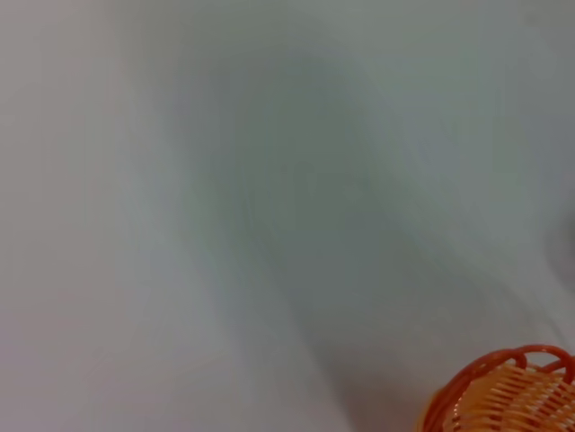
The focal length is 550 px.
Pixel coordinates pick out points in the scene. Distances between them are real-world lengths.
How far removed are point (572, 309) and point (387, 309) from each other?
0.119 metres

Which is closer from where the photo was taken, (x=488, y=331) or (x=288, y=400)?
(x=288, y=400)

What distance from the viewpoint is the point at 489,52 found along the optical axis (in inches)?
14.27

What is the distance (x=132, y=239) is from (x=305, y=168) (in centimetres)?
9.7

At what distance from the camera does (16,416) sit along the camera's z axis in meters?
0.210

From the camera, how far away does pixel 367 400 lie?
0.847 feet

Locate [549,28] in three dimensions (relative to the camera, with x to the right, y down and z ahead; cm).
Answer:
(19.0, -13.5, 39.1)

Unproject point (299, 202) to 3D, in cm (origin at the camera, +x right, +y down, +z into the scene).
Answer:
(0.9, -0.9, 28.1)

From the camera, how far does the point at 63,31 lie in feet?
0.886

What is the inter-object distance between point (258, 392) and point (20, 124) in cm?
16.0

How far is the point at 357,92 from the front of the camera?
31.6 cm

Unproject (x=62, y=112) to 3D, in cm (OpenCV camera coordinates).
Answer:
(-10.2, -4.9, 25.6)

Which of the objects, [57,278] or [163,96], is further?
[163,96]

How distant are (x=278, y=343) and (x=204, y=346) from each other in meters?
0.035

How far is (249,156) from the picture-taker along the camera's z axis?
0.919 ft

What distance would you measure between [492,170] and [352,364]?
152 mm

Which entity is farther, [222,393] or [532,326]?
[532,326]

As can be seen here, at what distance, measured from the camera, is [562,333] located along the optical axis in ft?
1.011

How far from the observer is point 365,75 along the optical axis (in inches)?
12.70

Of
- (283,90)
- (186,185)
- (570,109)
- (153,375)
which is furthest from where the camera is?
(570,109)

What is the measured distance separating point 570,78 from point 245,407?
31.3 cm

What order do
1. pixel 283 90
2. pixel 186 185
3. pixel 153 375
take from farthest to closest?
pixel 283 90, pixel 186 185, pixel 153 375

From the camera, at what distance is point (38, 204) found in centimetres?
23.9
